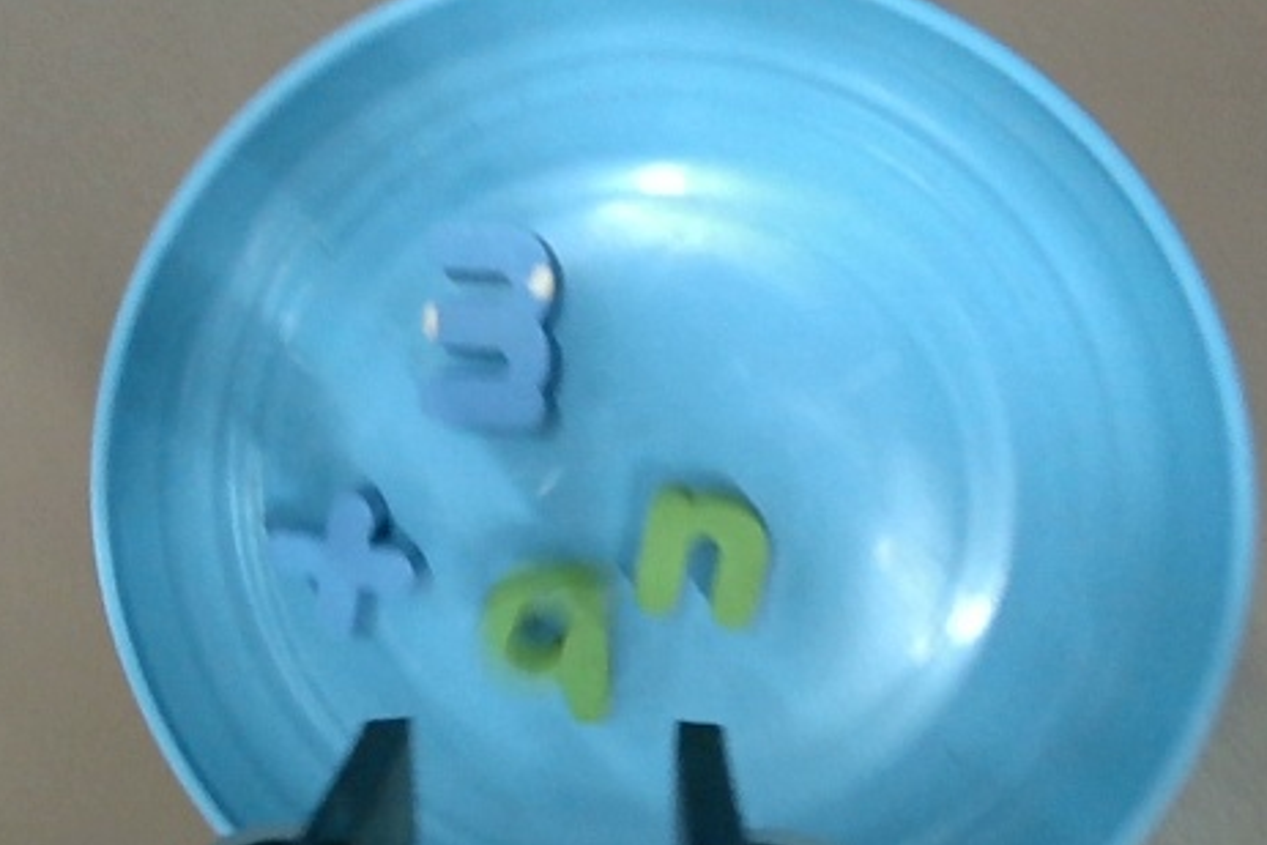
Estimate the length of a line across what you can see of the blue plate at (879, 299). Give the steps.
Actual size ~ 19.6 cm
Edge pixels: (116, 638), (1211, 307)
Size in the image = sqrt((1211 - 116)**2 + (638 - 307)**2) = 1144 px
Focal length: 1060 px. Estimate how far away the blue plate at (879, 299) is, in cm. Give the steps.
Depth = focal length * actual size / size in the image = 1060 * 19.6 / 1144 = 18.2 cm
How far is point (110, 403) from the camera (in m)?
0.19
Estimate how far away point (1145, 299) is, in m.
0.17
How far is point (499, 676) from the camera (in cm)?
21.4
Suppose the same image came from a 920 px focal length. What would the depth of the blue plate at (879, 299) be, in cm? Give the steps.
Depth = focal length * actual size / size in the image = 920 * 19.6 / 1144 = 15.8 cm
